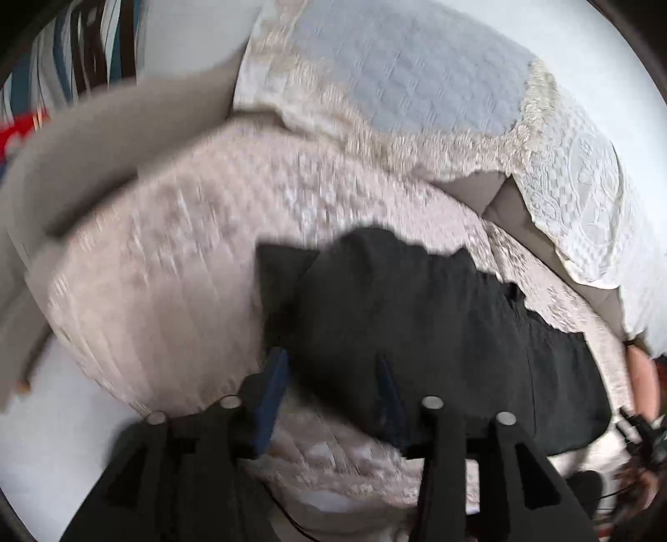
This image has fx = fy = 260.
Operator: What's the camera depth reading for pixel (489, 260) in centimeters?
Robot: 44.1 cm
Operator: Which is the far one, pixel (197, 434) or pixel (115, 222)?
Robot: pixel (115, 222)
Operator: Please estimate how far pixel (276, 329) lies from pixel (359, 78). [centimeters]
Robot: 52.9 cm
Operator: Give me the range from the camera to pixel (276, 329). [centimeters]
Robot: 19.7 cm
Operator: Depth comparison between pixel (284, 227) and pixel (359, 78): which is farther?
Robot: pixel (359, 78)
